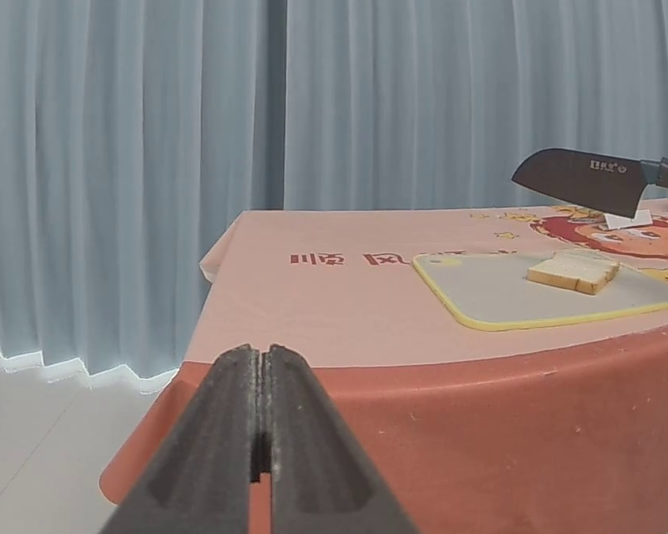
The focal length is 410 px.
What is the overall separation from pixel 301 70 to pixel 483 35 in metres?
0.643

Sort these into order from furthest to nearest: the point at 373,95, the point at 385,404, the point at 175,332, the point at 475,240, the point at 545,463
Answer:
1. the point at 175,332
2. the point at 373,95
3. the point at 475,240
4. the point at 545,463
5. the point at 385,404

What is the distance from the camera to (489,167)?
4.479 ft

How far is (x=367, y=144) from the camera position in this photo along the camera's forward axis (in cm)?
128.8

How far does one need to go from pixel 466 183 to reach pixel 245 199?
2.393 ft

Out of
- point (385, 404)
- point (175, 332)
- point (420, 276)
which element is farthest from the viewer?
point (175, 332)

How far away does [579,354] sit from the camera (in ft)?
0.967

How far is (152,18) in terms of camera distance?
3.404 feet

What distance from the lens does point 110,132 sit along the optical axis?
1.168 metres

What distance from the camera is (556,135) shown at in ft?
4.505

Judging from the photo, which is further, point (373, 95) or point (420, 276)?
point (373, 95)

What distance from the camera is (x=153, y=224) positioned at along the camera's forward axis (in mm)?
1271

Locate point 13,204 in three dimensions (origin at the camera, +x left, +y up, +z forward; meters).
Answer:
(1.115, 0.157, 1.170)

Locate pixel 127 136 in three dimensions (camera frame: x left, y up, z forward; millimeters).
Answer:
(658, 399, 1161)

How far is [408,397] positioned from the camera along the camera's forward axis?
0.258 meters

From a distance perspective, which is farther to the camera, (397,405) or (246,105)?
(246,105)

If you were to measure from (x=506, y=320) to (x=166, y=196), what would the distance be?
115.2 centimetres

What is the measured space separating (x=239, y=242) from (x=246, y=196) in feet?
2.270

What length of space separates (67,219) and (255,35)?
0.904 metres

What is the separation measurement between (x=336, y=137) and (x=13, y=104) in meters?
1.130

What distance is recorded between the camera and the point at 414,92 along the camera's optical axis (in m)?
1.234

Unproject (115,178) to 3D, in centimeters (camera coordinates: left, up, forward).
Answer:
(72.2, 26.7, 121.9)

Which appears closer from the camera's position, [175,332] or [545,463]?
[545,463]
